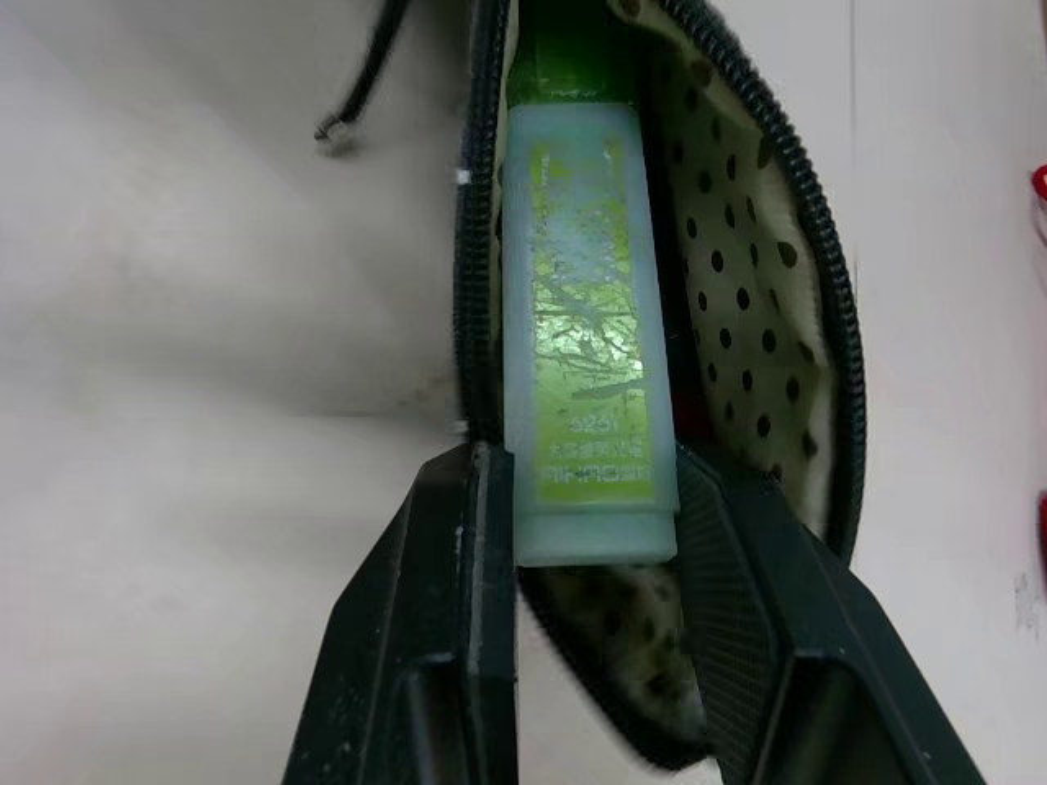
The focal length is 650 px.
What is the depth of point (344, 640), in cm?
6.1
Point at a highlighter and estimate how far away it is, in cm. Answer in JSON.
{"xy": [588, 344], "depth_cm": 9.2}
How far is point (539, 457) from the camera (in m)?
0.087
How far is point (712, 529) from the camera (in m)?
0.075
